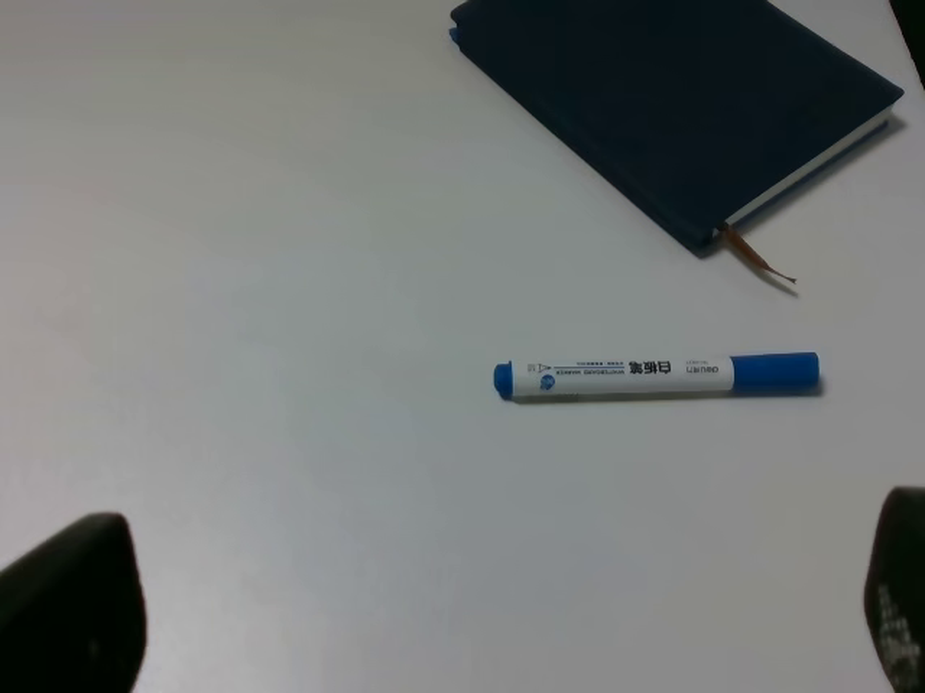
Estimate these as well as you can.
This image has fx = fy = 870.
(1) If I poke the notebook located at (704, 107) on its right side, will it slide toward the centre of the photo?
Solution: yes
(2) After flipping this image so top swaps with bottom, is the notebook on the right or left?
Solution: right
